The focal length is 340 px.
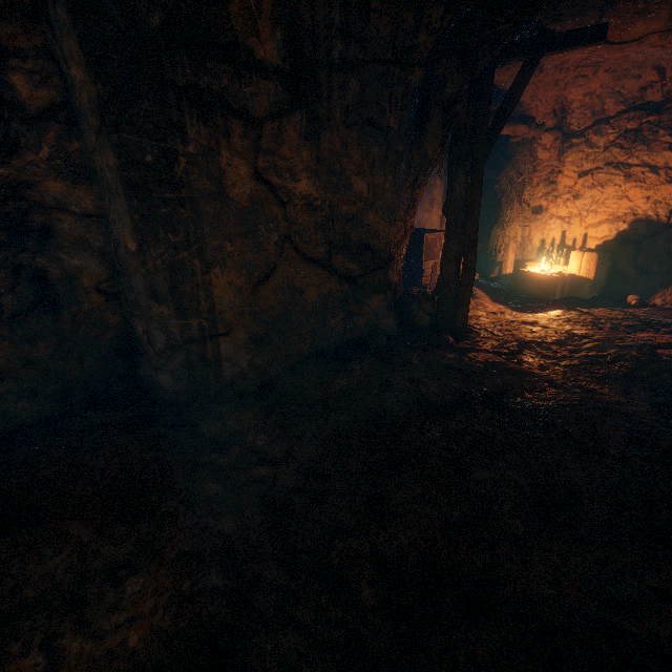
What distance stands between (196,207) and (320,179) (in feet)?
5.38

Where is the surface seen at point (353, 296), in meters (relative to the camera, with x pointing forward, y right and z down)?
(5.79, 0.30, -0.68)

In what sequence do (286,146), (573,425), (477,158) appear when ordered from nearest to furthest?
1. (573,425)
2. (286,146)
3. (477,158)

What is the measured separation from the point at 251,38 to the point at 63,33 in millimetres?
1708

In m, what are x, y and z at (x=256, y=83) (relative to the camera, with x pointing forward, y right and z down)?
(3.58, -0.84, -2.69)

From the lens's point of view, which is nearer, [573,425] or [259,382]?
[573,425]

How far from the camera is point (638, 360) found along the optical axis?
4.80 m

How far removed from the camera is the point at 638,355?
16.0 ft

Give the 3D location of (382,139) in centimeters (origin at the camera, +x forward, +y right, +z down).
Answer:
(464, 65, -272)

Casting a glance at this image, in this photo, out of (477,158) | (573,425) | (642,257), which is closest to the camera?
(573,425)

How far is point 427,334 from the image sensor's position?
20.5 feet

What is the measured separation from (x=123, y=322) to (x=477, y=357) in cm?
525

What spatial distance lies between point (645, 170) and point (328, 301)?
7430mm

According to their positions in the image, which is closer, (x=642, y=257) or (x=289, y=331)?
(x=289, y=331)

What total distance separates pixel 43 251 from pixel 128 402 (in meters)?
2.26

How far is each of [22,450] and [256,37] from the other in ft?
15.5

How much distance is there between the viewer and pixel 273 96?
3.71 metres

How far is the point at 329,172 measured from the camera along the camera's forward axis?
14.5 ft

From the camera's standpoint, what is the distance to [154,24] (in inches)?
123

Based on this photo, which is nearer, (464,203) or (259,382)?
(259,382)

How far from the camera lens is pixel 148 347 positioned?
421 centimetres

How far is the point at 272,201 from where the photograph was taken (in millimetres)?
4199

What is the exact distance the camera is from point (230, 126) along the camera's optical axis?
11.9ft
